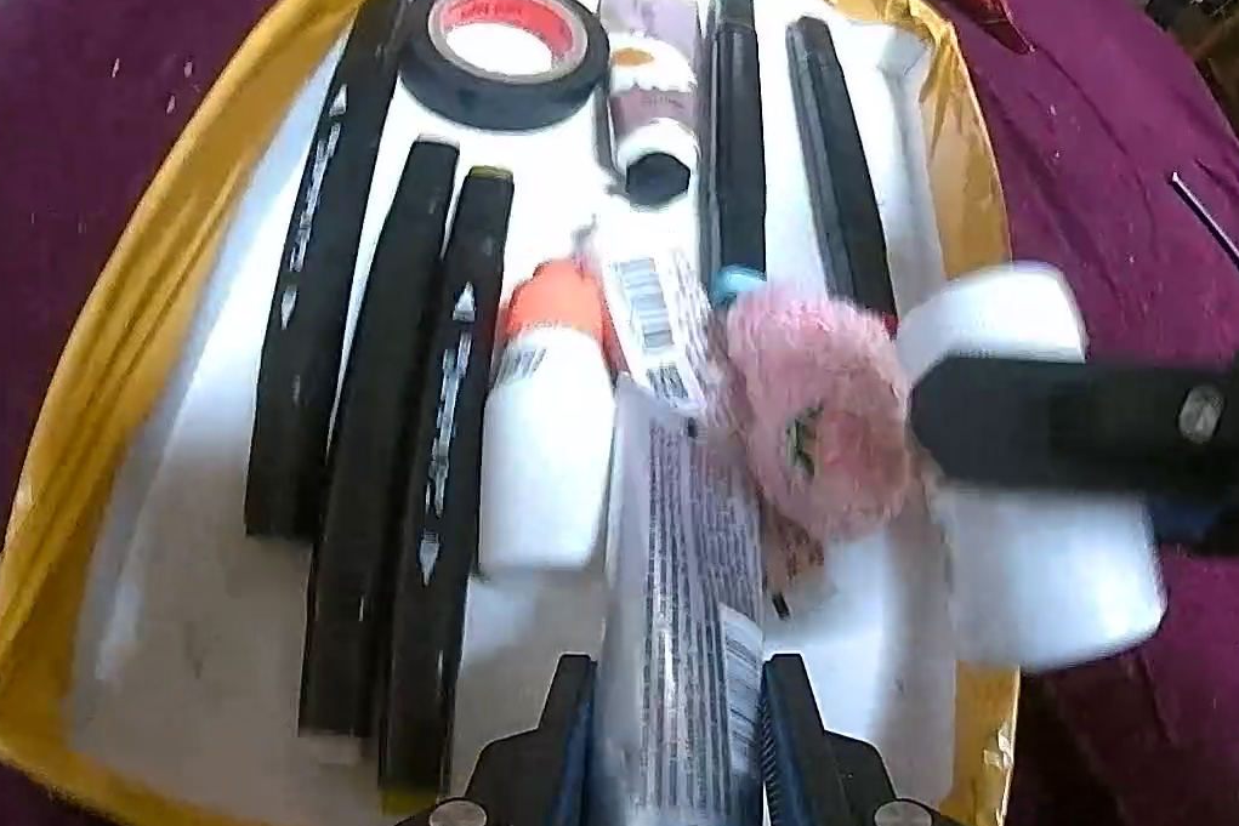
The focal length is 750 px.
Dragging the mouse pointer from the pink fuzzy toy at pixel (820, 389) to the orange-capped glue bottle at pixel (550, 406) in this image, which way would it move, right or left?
Left
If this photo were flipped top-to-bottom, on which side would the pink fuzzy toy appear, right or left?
Right
